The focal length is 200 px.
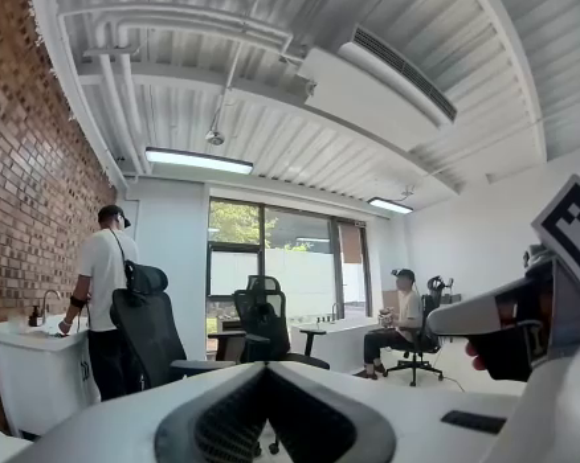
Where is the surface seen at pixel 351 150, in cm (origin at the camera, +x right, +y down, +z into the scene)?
(88.0, -115.8, 278.4)

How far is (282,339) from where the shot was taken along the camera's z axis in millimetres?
1551

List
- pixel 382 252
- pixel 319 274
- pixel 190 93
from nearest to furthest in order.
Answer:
pixel 190 93, pixel 319 274, pixel 382 252

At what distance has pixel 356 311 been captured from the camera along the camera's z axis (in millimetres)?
4014

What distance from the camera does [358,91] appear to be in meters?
1.495

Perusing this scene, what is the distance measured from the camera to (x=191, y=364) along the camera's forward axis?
0.549 m

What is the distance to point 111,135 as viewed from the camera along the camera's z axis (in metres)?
1.840

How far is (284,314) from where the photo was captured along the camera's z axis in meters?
1.730

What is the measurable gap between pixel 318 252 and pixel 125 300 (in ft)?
11.726

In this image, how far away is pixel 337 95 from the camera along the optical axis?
5.054 feet

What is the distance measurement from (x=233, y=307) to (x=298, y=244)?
66.74 inches

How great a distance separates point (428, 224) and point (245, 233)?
397.6 centimetres

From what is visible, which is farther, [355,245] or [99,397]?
[355,245]

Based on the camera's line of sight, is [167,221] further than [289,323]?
No

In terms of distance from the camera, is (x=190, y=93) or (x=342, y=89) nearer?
(x=342, y=89)

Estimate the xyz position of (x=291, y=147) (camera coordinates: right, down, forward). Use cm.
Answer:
(4.4, -115.3, 269.7)

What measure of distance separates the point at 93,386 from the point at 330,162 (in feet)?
12.155

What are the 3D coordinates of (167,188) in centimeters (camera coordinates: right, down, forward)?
(-179.9, -69.5, 265.1)

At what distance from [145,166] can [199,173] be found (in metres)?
0.816

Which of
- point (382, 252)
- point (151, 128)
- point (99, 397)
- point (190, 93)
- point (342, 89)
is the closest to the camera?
point (99, 397)

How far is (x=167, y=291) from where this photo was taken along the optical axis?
2282 millimetres

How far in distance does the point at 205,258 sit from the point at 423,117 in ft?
10.062

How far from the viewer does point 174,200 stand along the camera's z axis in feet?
8.713
